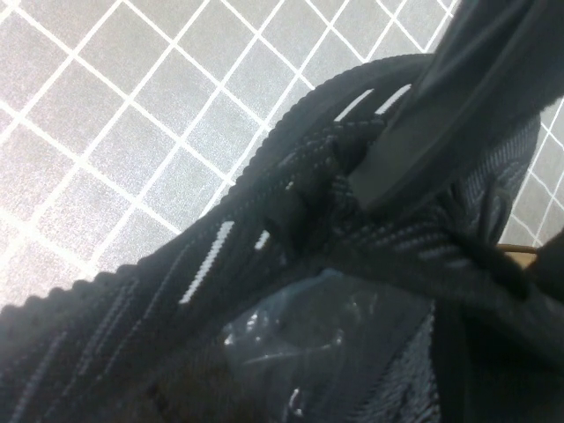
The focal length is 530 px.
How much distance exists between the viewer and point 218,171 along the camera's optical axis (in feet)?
1.150

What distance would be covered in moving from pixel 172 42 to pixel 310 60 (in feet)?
0.343

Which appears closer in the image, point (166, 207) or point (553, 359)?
point (553, 359)

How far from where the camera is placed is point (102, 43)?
12.51 inches

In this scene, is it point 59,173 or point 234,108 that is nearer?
point 59,173

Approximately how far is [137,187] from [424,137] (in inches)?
9.90

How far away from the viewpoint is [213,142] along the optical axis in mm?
350

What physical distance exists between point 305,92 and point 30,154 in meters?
0.190

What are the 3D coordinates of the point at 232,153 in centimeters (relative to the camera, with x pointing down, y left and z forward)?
(-4.3, 2.8, 35.6)

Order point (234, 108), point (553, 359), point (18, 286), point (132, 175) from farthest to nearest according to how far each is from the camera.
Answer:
point (234, 108) → point (132, 175) → point (18, 286) → point (553, 359)

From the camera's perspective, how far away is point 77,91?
31.0 cm

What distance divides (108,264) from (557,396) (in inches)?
10.98

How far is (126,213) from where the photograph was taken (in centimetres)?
32.1

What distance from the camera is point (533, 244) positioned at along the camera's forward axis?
50.2 centimetres

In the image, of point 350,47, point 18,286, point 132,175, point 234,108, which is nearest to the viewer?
point 18,286

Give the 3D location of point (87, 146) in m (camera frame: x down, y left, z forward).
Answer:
(-0.041, 0.109, 0.311)

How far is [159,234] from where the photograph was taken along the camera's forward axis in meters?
0.330

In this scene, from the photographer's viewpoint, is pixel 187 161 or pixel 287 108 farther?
pixel 287 108

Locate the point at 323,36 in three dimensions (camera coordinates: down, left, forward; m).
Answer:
(-0.134, -0.037, 0.395)

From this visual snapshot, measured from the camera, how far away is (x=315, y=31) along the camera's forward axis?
39.2cm

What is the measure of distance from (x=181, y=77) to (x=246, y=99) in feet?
0.154

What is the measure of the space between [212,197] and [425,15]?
0.812ft

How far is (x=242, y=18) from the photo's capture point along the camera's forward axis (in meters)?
0.364
